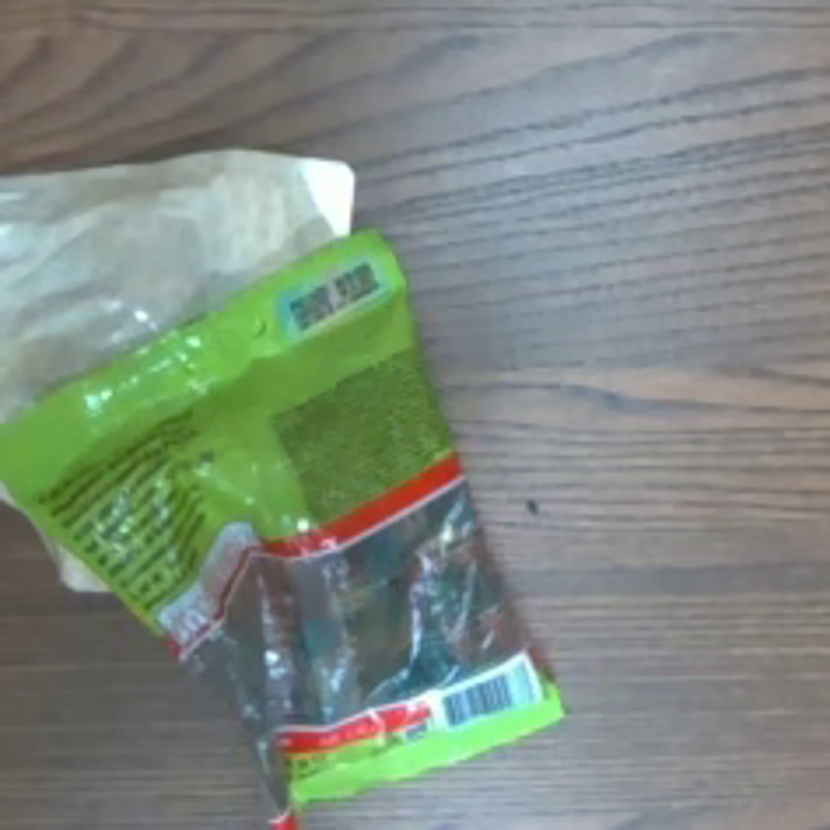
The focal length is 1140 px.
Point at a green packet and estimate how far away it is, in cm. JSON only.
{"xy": [232, 467], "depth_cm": 36.3}
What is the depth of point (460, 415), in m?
0.408
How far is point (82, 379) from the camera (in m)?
0.356
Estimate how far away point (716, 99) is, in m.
0.409
